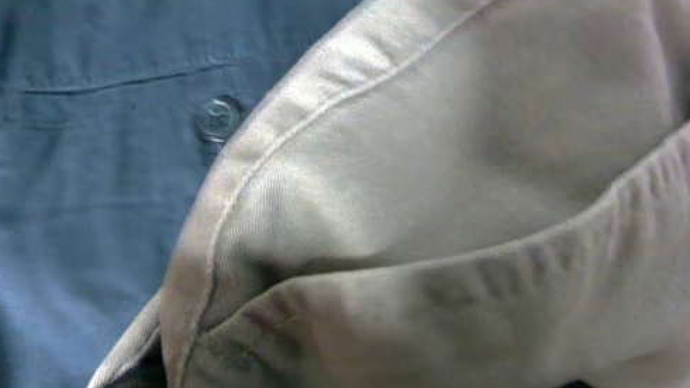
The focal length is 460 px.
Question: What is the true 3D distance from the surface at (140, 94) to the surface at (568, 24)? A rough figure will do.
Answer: 15 centimetres or so.

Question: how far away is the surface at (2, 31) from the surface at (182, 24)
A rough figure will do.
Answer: About 7 centimetres.

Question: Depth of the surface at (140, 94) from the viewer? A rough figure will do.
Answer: 16 centimetres, roughly.

